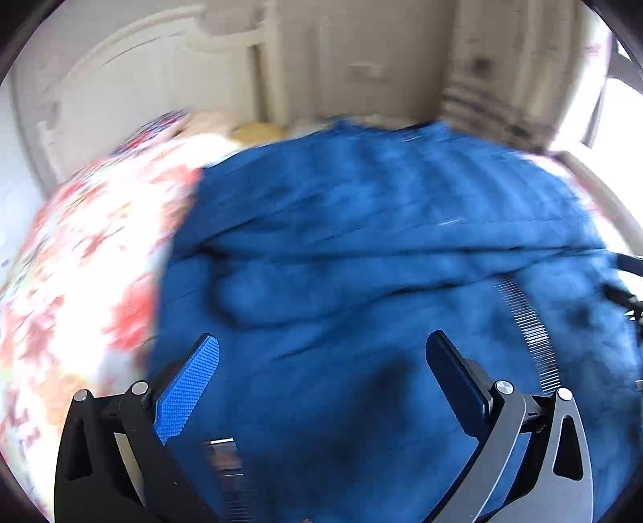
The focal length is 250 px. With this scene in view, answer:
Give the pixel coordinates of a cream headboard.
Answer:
(133, 73)

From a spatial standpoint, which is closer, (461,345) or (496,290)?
(461,345)

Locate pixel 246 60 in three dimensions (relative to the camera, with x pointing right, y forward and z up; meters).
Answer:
(-0.294, 0.680, 0.794)

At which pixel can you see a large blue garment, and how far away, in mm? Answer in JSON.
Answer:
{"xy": [362, 250], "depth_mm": 153}

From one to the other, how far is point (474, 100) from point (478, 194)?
744 mm

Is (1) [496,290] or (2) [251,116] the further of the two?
(2) [251,116]

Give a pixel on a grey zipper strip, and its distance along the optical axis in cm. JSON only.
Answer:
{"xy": [531, 334], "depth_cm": 11.7}

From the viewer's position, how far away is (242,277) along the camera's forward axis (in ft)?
0.52

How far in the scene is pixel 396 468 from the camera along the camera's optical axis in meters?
0.08

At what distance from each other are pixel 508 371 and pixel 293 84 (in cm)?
107.7

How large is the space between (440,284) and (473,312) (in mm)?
29

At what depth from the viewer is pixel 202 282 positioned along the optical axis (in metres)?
0.16

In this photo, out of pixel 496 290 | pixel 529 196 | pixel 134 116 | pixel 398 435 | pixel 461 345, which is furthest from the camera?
pixel 134 116

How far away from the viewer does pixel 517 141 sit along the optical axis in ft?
1.60

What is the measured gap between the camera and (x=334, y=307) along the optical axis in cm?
14.3

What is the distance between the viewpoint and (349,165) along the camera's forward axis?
0.624 feet

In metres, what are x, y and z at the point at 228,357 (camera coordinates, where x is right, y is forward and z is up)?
(-0.053, 0.125, -0.051)

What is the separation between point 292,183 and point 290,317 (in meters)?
0.10

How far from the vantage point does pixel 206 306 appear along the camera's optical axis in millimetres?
147

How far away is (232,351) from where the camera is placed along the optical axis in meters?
0.13
